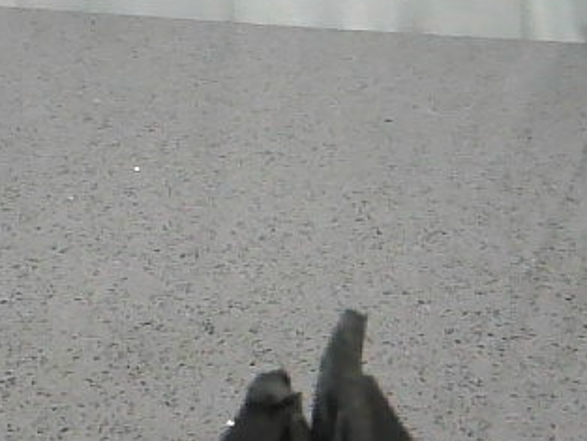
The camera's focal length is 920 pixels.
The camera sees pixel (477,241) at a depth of 0.499 metres.
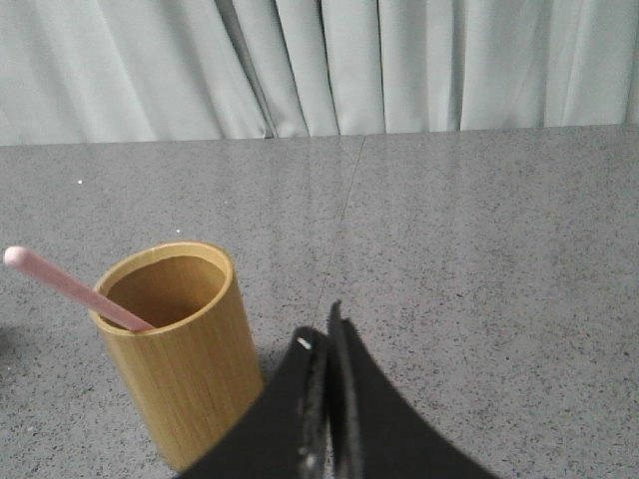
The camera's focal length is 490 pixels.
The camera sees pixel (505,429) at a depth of 0.321 metres.
